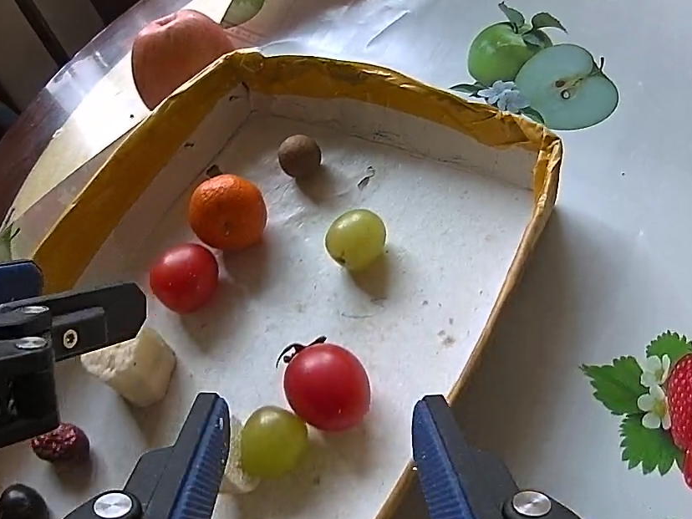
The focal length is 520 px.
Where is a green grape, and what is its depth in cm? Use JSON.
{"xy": [272, 444], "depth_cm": 17.3}
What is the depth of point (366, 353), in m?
0.203
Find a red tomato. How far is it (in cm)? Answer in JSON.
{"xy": [185, 277], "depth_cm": 22.0}
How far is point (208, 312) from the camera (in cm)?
23.4
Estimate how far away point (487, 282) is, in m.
0.202
